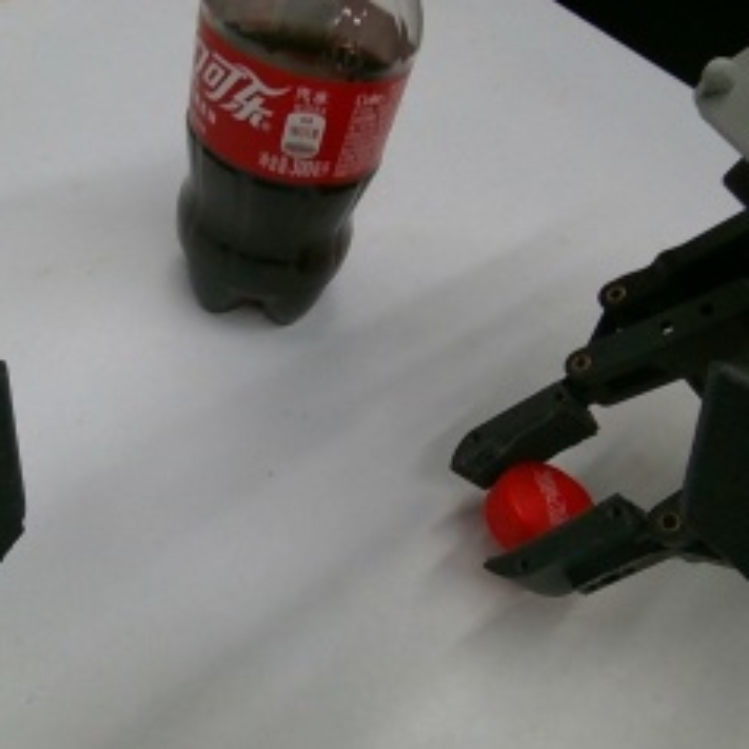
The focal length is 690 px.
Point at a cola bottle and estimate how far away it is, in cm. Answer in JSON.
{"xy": [304, 61], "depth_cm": 18.1}
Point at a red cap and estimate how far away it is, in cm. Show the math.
Location: (535, 497)
Edge pixels: (489, 523), (568, 477)
Size in the image = √((568 − 489)² + (523 − 477)²) = 91 px
Physical size ≈ 2.7 cm
Depth = focal length × physical size ÷ size in the image = 690 × 2.7 ÷ 91 = 20.5 cm
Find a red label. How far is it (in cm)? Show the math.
Location: (289, 124)
Edge pixels: (193, 90), (383, 138)
Size in the image = √((383 − 193)² + (138 − 90)²) = 196 px
Physical size ≈ 5.7 cm
Depth = focal length × physical size ÷ size in the image = 690 × 5.7 ÷ 196 = 20.1 cm
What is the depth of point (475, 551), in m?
0.212
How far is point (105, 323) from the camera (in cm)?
23.3
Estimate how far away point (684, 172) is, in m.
0.393
